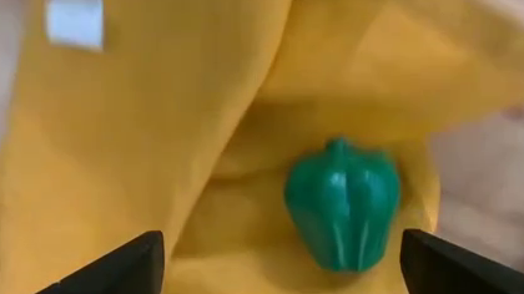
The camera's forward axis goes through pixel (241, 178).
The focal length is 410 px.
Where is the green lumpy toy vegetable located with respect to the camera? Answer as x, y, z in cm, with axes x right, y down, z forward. [3.7, 0.3, 16.0]
